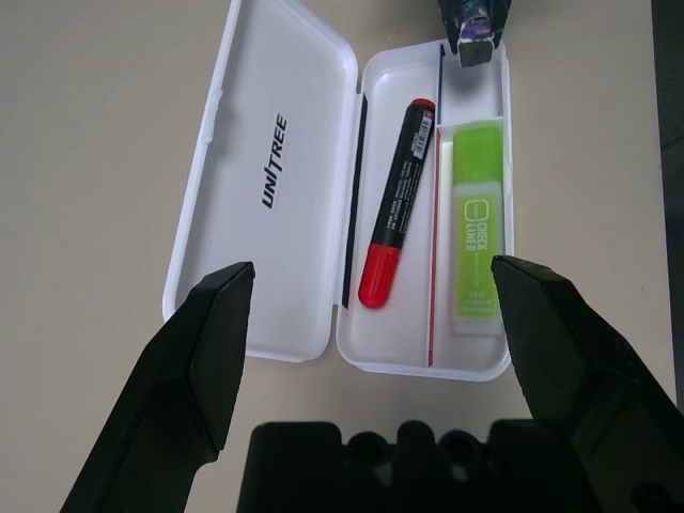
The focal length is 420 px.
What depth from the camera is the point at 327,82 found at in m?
0.257

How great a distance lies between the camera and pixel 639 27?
0.769 feet

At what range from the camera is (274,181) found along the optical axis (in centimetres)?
21.8

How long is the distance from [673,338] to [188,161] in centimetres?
31.2

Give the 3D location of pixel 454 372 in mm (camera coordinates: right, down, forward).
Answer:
(53, 53, 196)

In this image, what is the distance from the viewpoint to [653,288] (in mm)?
191

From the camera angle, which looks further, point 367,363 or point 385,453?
point 367,363

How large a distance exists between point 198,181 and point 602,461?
171mm

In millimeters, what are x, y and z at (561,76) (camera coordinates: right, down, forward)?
(126, -104, 240)

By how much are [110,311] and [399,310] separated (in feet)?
0.674

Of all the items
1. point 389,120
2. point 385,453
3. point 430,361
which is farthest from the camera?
point 389,120

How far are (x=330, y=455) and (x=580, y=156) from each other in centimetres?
22.1

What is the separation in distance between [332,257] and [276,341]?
0.058m

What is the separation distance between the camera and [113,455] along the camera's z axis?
2.57 inches

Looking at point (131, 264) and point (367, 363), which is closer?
point (367, 363)

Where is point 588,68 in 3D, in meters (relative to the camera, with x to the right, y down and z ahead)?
(0.140, -0.107, 0.236)

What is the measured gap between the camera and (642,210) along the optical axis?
0.666 ft

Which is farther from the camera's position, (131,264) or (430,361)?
(131,264)

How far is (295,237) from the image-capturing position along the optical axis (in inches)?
8.72

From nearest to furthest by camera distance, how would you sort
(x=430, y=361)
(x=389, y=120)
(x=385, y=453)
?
(x=385, y=453)
(x=430, y=361)
(x=389, y=120)

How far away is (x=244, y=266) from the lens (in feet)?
0.386

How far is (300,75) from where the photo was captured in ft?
0.798

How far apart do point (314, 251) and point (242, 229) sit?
4.5 centimetres
